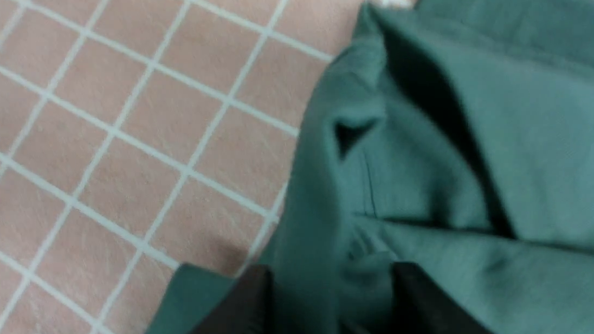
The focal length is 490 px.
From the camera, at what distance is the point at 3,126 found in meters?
0.300

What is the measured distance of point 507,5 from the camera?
214 mm

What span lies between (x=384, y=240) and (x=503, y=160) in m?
0.057

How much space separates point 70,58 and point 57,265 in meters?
0.121

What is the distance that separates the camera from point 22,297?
0.866 ft

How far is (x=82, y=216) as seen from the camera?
266 mm

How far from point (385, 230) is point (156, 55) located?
0.163m

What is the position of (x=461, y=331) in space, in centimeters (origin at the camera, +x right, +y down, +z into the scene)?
(2.8, 2.8, 8.2)

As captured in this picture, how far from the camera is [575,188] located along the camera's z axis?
0.632 ft

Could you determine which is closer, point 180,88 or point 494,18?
point 494,18

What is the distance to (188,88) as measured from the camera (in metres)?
0.264

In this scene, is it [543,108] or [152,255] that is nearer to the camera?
[543,108]

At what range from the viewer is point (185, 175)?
0.253 metres

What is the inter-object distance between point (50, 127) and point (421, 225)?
0.710ft

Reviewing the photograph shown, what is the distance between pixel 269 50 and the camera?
255 millimetres

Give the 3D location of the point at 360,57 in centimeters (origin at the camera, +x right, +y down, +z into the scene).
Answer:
(2.9, -4.9, 22.1)

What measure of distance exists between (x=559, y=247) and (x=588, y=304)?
2.4 centimetres

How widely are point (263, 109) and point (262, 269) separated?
0.147 metres

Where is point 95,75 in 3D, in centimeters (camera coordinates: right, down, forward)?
(-11.5, -5.3, 28.8)

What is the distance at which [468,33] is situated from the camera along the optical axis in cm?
21.4

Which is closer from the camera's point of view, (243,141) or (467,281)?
(467,281)
